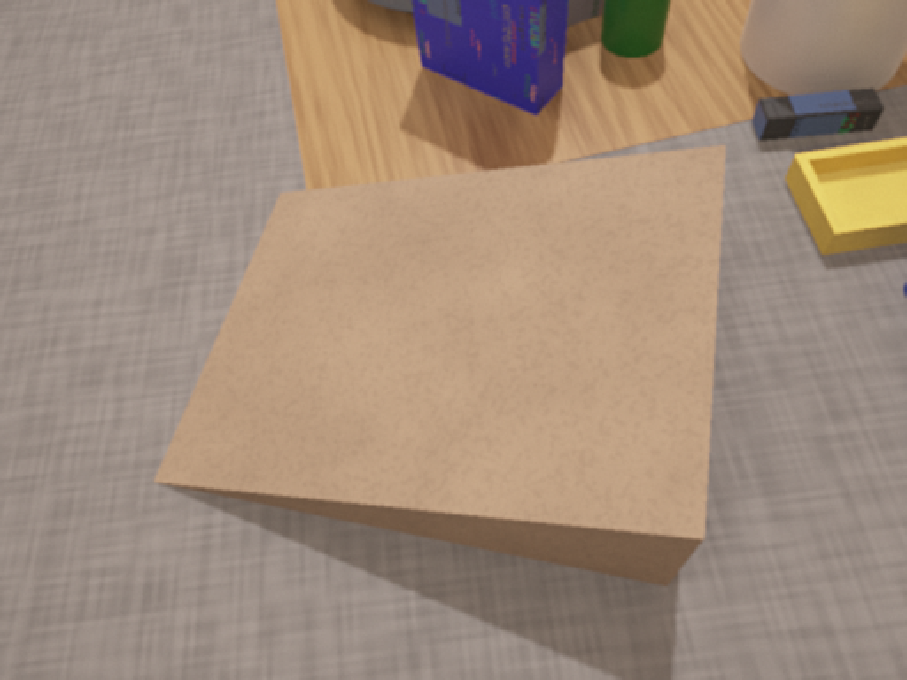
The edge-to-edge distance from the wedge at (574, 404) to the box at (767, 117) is 7.1 centimetres.
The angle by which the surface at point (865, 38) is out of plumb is 0 degrees.
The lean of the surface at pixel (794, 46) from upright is 0 degrees.
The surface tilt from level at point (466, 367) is 17 degrees.
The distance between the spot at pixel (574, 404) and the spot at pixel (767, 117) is 19.2 centimetres.
